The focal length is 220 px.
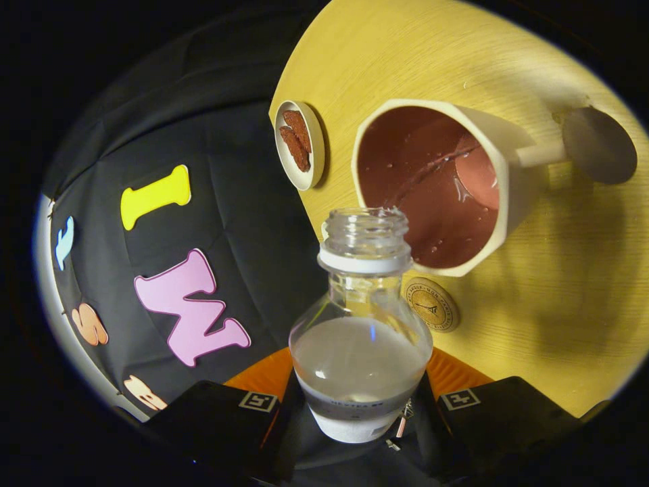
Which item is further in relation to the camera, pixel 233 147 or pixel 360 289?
pixel 233 147

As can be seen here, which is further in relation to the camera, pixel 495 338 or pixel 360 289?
pixel 495 338

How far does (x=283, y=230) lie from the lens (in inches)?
26.38

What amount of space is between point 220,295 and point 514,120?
2.391 ft

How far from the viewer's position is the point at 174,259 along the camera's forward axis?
57.3 cm

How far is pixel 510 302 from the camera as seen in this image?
15.9 centimetres

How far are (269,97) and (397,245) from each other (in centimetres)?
101.1

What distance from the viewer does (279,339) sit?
610 mm

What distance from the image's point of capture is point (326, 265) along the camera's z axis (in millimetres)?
87

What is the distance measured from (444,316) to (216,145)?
2.858ft

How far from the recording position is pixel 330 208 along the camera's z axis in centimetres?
45.2

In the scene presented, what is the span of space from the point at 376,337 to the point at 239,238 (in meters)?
0.62

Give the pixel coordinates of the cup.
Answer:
(443, 183)

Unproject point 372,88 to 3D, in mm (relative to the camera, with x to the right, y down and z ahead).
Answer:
(46, -218, 200)

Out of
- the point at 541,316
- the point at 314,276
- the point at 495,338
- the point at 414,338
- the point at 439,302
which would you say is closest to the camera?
the point at 414,338

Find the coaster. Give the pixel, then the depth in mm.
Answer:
(431, 304), 270 mm

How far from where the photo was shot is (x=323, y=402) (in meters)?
0.08

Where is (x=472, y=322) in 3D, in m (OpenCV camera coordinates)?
(0.184, 0.115, 0.218)

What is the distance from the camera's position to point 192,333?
55.0 centimetres
